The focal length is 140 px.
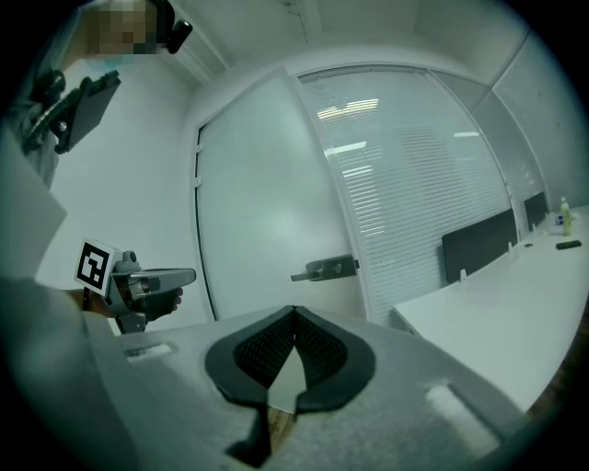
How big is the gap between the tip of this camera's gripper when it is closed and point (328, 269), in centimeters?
36.2

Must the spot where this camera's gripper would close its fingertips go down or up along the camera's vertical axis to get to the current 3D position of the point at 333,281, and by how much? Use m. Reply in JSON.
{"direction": "down", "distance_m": 0.155}

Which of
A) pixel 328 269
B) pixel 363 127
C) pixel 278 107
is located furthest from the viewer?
pixel 278 107

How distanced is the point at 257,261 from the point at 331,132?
0.79 metres

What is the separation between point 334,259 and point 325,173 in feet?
1.40

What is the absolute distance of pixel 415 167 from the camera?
523mm

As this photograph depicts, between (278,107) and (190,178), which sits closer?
(278,107)

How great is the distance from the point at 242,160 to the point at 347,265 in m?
0.81

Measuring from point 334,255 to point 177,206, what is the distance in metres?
1.16

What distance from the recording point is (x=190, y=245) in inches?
31.64

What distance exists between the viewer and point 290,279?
2.131 feet

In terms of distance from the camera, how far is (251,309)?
693 mm

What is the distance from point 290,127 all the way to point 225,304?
1132 mm

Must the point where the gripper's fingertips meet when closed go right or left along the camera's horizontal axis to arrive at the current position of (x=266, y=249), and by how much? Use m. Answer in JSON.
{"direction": "left", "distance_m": 0.149}

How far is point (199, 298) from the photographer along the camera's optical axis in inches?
31.00

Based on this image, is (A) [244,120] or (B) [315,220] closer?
(B) [315,220]

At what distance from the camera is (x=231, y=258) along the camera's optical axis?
73.7 cm

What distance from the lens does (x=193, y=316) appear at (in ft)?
2.42

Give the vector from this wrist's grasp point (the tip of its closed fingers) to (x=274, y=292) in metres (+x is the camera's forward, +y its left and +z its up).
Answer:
(0.559, 0.108, -0.238)

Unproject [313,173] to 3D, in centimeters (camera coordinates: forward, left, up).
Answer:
(64.6, -7.8, 30.6)

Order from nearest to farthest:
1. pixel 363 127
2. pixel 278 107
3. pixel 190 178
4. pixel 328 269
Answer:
pixel 328 269, pixel 363 127, pixel 278 107, pixel 190 178

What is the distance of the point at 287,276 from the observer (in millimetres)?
654

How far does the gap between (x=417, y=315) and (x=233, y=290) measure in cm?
88.5

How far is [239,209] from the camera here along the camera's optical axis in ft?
2.42

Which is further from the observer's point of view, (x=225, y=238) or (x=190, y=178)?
(x=190, y=178)

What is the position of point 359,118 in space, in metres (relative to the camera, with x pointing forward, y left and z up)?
(0.598, -0.345, 0.654)

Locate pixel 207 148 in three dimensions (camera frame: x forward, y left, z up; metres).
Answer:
(0.849, 0.688, 0.665)
